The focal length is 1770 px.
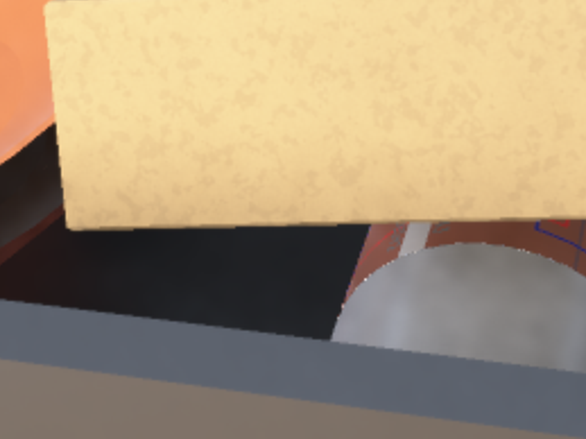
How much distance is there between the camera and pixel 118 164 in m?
0.32

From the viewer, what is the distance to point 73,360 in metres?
0.23

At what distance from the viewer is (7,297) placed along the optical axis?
1.978 feet

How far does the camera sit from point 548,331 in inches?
17.44

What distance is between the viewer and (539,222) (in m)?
0.48

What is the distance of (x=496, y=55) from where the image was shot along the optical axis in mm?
303
